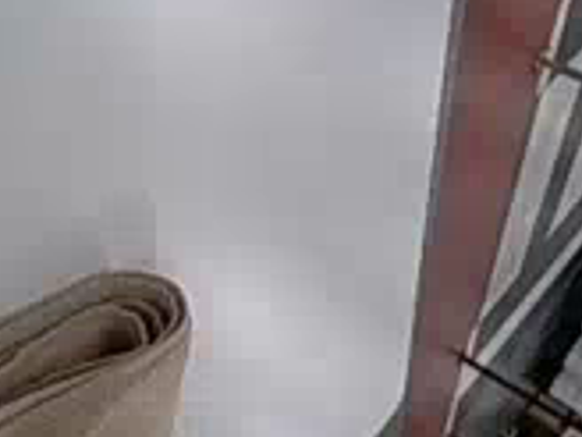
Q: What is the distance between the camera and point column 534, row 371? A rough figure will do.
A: 7.87 metres
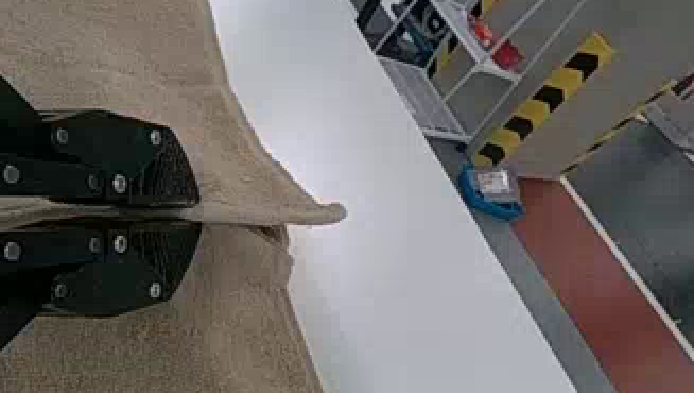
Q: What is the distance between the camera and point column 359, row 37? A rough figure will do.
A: 0.61 metres
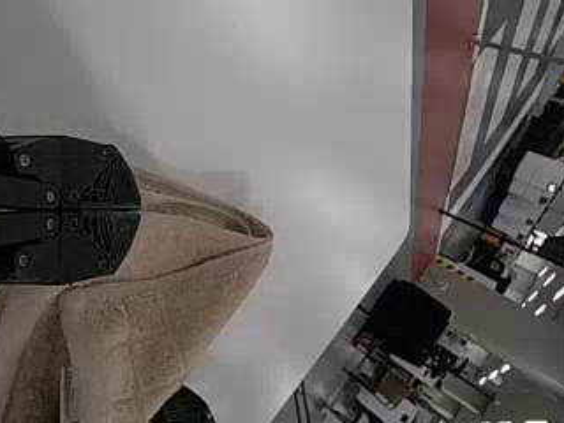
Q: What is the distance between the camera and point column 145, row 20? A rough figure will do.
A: 0.19 metres
